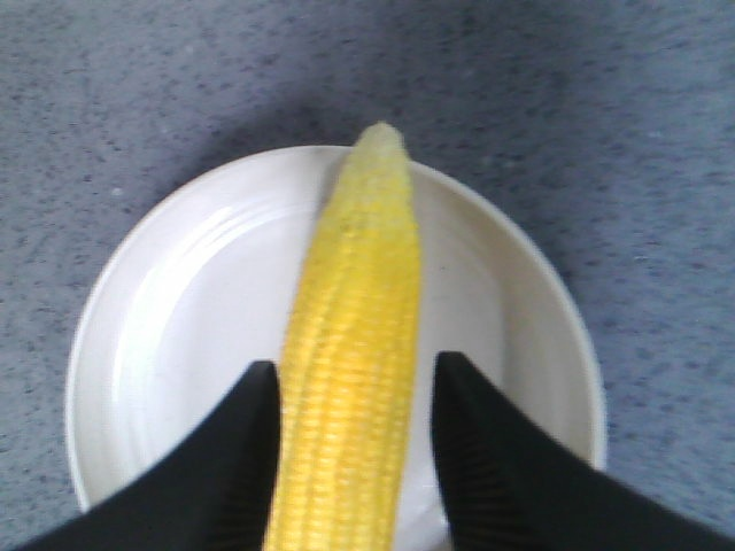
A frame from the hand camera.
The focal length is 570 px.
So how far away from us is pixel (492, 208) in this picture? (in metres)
about 0.177 metres
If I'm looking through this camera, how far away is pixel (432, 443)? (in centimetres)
about 11.5 centimetres
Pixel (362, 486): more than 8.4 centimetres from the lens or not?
yes
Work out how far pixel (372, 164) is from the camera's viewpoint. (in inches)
about 6.8 inches
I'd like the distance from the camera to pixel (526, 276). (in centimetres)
about 17.8 centimetres
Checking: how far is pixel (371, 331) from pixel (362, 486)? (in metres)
about 0.045 metres
